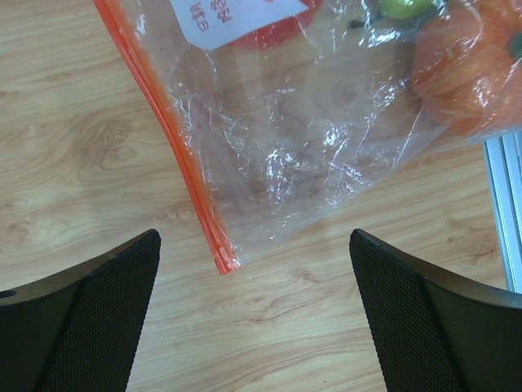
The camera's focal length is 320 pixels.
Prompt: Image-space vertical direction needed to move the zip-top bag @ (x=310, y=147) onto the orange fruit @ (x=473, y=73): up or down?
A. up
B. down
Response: A

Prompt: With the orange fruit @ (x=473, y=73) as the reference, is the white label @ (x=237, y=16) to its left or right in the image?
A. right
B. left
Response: B

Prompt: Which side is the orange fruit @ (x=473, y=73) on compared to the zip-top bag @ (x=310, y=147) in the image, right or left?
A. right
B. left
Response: A

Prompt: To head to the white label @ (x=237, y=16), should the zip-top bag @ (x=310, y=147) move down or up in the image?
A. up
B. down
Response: A

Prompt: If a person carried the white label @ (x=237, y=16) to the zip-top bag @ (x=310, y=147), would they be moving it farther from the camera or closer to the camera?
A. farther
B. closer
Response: A

